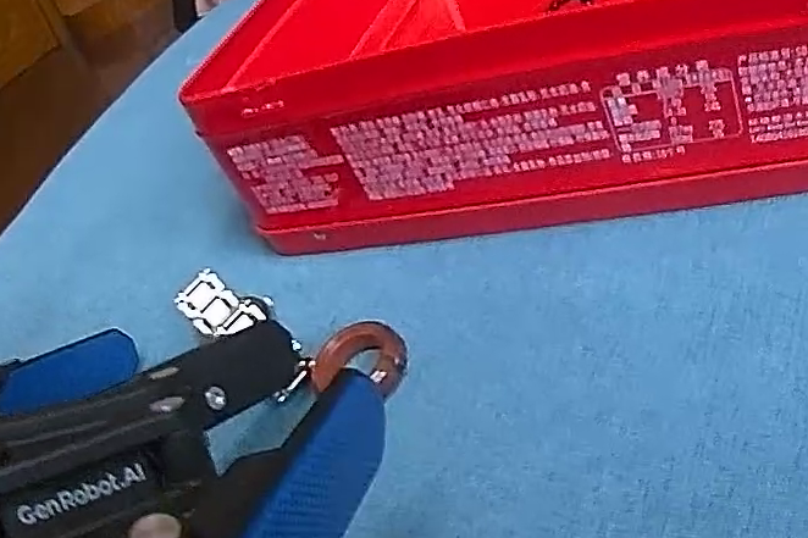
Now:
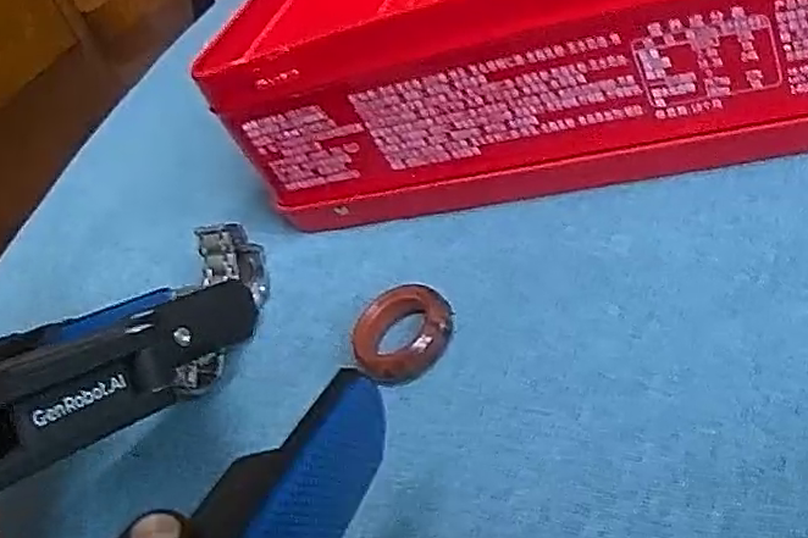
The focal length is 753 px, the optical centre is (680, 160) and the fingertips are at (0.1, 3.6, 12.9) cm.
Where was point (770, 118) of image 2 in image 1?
[732, 165]
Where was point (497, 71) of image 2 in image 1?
[473, 112]
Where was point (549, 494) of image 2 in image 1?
[516, 520]
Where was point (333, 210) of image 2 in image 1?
[313, 235]
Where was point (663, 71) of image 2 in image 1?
[630, 118]
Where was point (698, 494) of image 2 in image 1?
[652, 523]
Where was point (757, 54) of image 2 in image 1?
[719, 105]
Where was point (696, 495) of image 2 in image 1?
[649, 524]
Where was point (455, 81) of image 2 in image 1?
[433, 119]
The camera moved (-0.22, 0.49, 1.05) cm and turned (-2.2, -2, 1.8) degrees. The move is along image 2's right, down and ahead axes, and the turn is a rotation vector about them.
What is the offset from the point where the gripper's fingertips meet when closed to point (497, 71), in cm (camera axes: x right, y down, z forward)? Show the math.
Same point in image 1: (473, 112)
Lens distortion: too large to triangulate
Depth by eye ≈ 18.4 cm
Right of the camera = (x - centre x) * depth / focal length = (497 - 680) * 18.4 / 753 = -4.5 cm
Down from the camera = (y - centre y) * depth / focal length = (71 - 160) * 18.4 / 753 = -2.2 cm
From the fingertips = (right, down, depth) - fingertips = (-4.5, -2.2, 18.4) - (0.1, 3.6, 12.9) = (-4.6, -5.8, 5.5) cm
Between the fingers? no
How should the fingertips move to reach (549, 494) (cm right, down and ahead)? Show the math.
Same point in image 1: (516, 520)
Lens distortion: too large to triangulate
Depth by eye ≈ 14.3 cm
Right of the camera ≈ -2.7 cm
Down from the camera ≈ 6.9 cm
From the fingertips = (right, down, depth) - fingertips = (-2.7, 6.9, 14.3) - (0.1, 3.6, 12.9) = (-2.8, 3.3, 1.4) cm
Between the fingers? no
